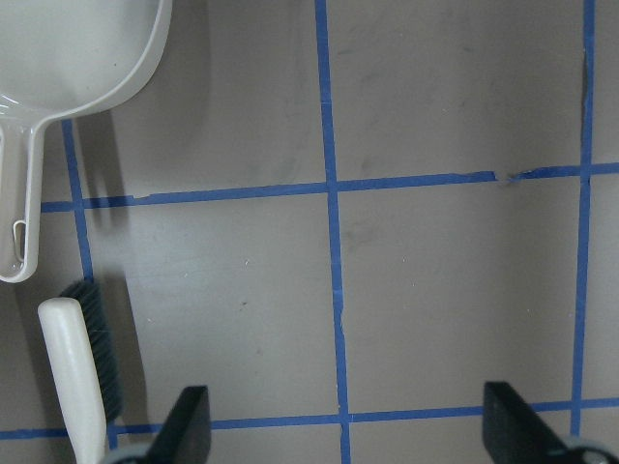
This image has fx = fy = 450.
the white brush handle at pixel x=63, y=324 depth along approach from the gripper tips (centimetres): 22.9
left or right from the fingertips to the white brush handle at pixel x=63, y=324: left
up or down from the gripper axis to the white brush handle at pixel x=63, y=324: down
